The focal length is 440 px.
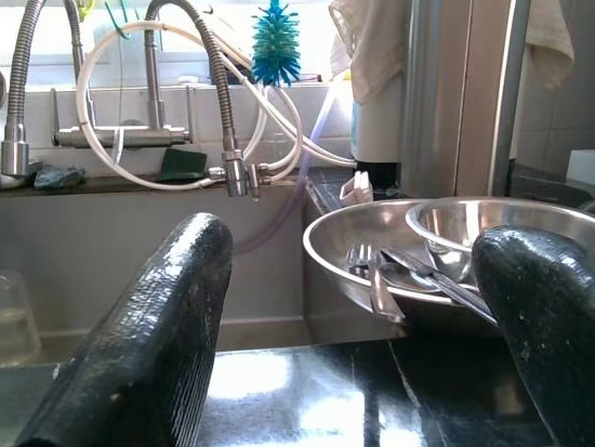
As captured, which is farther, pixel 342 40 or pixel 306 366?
pixel 342 40

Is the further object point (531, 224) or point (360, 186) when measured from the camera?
point (360, 186)

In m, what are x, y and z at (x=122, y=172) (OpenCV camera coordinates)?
(-0.225, -0.066, 0.561)

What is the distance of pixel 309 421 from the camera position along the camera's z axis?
0.164m

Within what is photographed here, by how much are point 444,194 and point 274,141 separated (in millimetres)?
265

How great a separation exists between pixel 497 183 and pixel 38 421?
451mm

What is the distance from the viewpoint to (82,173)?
1.988 ft

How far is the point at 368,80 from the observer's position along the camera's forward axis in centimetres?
49.9

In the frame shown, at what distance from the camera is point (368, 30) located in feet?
1.598

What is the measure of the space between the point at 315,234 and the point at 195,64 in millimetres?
466

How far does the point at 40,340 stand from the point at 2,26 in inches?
17.46

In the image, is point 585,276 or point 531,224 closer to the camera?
point 585,276

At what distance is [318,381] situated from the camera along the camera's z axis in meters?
0.186

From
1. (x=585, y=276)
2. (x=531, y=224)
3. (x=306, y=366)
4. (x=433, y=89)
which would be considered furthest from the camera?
(x=433, y=89)

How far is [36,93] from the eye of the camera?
60.6cm

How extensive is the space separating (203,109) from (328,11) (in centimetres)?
21.7

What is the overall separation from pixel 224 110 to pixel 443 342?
34.9 cm

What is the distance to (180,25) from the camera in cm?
54.2

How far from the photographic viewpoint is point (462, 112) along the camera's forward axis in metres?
0.413

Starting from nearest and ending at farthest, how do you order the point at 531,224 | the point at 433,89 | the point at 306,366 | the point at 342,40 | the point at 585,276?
1. the point at 585,276
2. the point at 306,366
3. the point at 531,224
4. the point at 433,89
5. the point at 342,40

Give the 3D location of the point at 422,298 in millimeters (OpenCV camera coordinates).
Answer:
(60, 35, 209)

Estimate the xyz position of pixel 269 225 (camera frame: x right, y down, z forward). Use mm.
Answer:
(-39, 2, 616)

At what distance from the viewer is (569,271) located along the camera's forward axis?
2.81 inches
